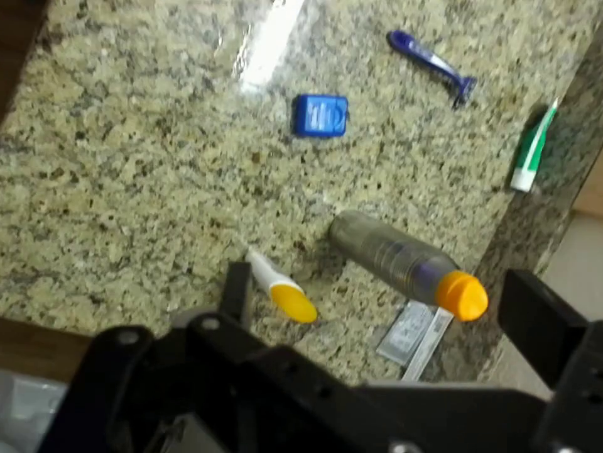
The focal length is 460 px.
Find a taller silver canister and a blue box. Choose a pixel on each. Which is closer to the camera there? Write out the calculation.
Taller silver canister: pixel (407, 267), depth ≈ 39.0 cm
Blue box: pixel (320, 115), depth ≈ 45.1 cm
Compare the depths: 39.0 < 45.1
Answer: taller silver canister
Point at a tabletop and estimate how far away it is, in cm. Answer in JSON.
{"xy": [113, 219], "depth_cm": 42.1}
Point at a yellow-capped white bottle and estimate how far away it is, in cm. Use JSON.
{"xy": [278, 284], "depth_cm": 40.1}
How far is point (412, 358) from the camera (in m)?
0.607
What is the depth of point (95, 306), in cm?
43.7
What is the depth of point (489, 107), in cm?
55.1
